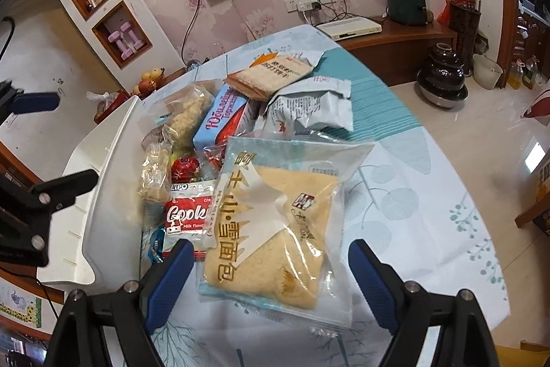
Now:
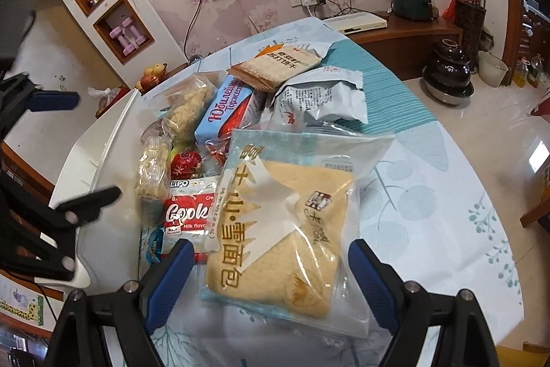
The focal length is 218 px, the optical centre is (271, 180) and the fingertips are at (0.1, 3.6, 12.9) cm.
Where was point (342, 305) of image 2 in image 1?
[327, 297]
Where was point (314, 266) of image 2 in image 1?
[301, 260]
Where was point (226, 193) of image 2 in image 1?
[223, 195]
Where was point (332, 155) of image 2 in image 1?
[318, 160]
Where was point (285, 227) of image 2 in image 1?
[275, 226]
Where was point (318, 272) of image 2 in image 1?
[304, 266]
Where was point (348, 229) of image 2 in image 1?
[333, 227]
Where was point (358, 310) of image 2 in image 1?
[342, 301]
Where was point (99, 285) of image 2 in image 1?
[103, 283]
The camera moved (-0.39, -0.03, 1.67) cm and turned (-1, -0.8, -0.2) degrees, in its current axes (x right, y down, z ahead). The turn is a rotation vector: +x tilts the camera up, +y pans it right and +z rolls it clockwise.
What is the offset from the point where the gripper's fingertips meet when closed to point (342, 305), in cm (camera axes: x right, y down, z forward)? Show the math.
In image 1: (327, 297)
Lens distortion: too large to triangulate
Estimated depth: about 11.3 cm
Right of the camera: about 4.4 cm
Down from the camera: about 7.7 cm
Offset = (right, down, depth) - fingertips = (4.4, 7.7, 11.3) - (0.1, 3.6, 12.9) = (4.3, 4.1, -1.6) cm
If I closed now, would that point be between the fingertips? no
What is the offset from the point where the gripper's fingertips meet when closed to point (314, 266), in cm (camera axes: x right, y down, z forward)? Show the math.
In image 1: (301, 260)
Lens distortion: too large to triangulate
Estimated depth: about 12.2 cm
Right of the camera: about 2.6 cm
Down from the camera: about 5.1 cm
Offset = (right, down, depth) - fingertips = (2.6, 5.1, 12.2) - (0.1, 3.6, 12.9) = (2.5, 1.5, -0.7) cm
If I closed now, would that point be between the fingertips? maybe
